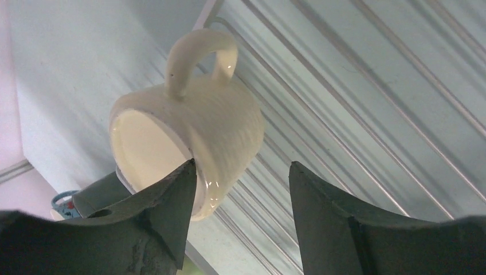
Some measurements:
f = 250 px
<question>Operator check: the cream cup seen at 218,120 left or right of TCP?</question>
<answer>left</answer>
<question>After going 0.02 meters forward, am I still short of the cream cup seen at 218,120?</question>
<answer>yes</answer>
